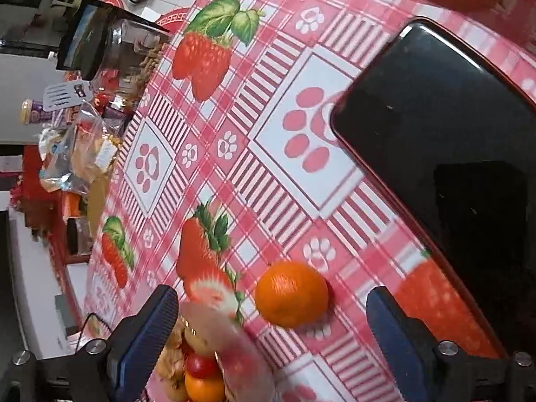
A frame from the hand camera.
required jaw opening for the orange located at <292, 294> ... 1.6 inches.
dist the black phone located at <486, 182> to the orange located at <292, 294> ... 3.9 inches.
